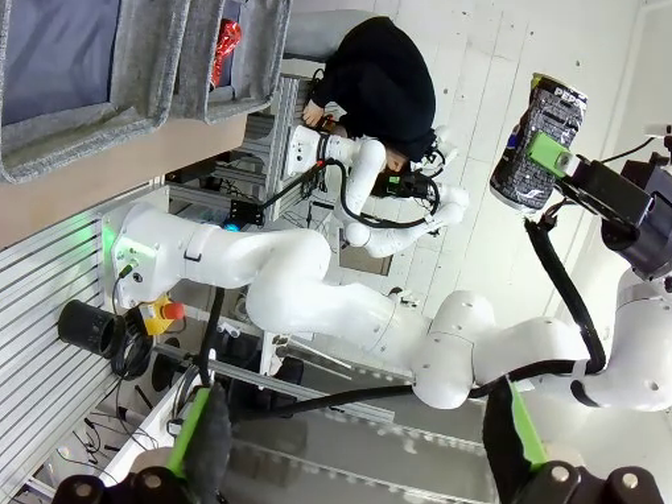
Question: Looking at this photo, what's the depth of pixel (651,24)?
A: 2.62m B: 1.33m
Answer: A

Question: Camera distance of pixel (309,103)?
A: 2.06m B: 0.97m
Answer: A

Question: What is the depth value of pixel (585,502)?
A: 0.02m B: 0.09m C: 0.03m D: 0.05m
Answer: B

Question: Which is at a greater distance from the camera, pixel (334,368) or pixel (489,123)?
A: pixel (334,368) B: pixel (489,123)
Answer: A

